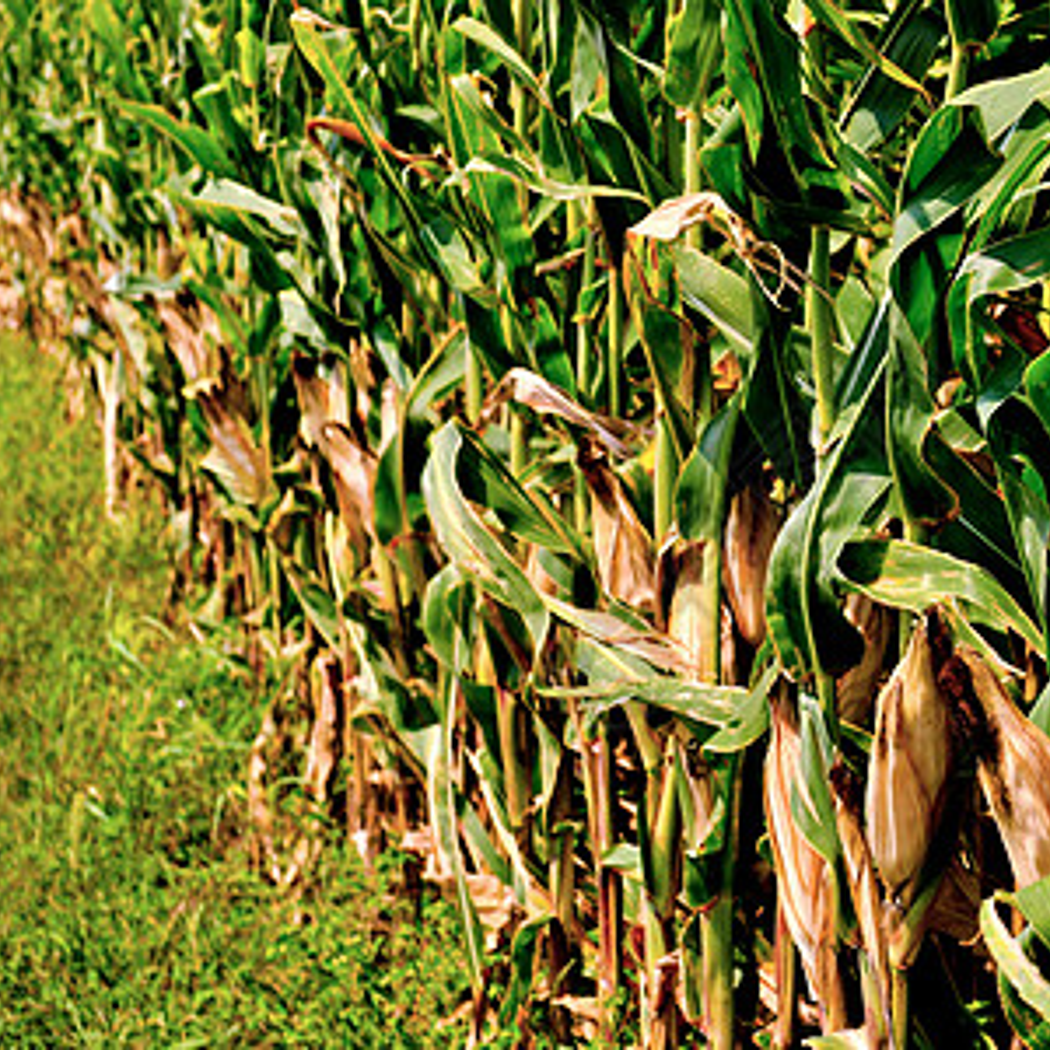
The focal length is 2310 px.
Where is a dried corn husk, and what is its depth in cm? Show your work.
Position in the image: (908, 764)
Opposite edges: (894, 894), (925, 621)
Span in pixels = √((925 - 894)² + (894 - 621)²) = 275 px
Physical span ≈ 23.8 cm
Depth = focal length × physical span / span in pixels = 2310 × 23.8 / 275 = 199.9 cm
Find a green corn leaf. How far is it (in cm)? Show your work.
Position in the image: (831, 519)
Opposite edges: (796, 670), (887, 302)
Span in pixels = √((887 - 796)² + (670 - 302)²) = 379 px
Physical span ≈ 33.8 cm
Depth = focal length × physical span / span in pixels = 2310 × 33.8 / 379 = 206.0 cm
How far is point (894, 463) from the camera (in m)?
1.993
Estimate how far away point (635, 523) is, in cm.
249.7
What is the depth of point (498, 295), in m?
2.658
